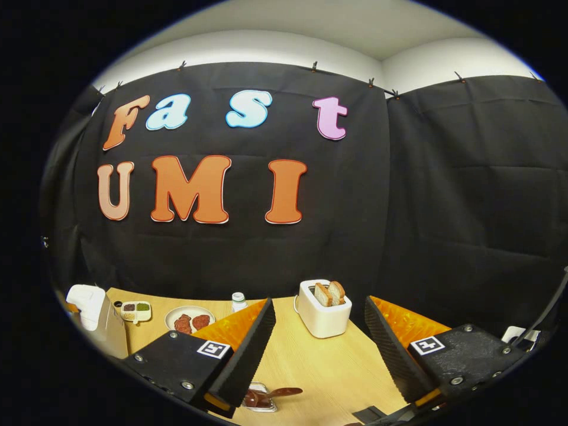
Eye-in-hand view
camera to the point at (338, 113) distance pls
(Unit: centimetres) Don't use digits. Eighty-eight centimetres.
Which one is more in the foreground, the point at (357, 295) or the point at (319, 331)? The point at (319, 331).
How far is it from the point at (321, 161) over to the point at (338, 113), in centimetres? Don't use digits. Thirty-four centimetres.
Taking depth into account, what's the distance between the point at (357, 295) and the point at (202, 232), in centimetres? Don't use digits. One hundred centimetres.
